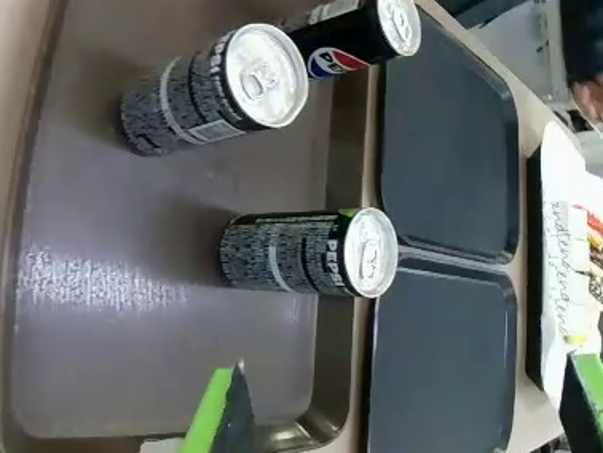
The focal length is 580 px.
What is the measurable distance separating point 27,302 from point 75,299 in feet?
0.100

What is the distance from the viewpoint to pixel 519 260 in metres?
0.796

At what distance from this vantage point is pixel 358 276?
319mm

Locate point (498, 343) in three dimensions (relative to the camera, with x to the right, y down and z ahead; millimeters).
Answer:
(257, 158, 725)

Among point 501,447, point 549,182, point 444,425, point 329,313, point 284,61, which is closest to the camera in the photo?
point 284,61

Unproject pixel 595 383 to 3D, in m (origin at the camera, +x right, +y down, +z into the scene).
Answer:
(0.061, 0.034, 0.109)

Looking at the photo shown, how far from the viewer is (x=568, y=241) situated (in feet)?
2.731

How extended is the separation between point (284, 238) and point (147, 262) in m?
0.090

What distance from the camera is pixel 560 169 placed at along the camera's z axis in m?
0.855

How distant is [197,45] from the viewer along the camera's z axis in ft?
1.284

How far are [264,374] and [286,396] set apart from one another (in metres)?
0.030

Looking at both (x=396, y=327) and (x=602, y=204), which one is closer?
(x=396, y=327)

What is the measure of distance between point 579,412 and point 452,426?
561 millimetres

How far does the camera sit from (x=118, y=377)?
1.103 feet

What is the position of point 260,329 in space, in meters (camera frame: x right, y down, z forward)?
(-0.031, 0.076, 0.423)

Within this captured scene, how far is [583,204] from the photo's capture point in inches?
35.17

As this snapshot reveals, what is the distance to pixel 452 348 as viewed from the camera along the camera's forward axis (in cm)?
63.2

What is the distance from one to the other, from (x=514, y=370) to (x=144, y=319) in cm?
58.6

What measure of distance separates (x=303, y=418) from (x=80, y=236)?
0.756 feet

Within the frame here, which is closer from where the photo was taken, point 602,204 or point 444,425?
point 444,425

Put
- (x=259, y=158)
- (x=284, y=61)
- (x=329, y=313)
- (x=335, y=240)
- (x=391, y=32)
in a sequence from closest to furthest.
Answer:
1. (x=284, y=61)
2. (x=335, y=240)
3. (x=391, y=32)
4. (x=259, y=158)
5. (x=329, y=313)

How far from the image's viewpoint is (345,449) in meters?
0.491

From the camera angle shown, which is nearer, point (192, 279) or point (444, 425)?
point (192, 279)
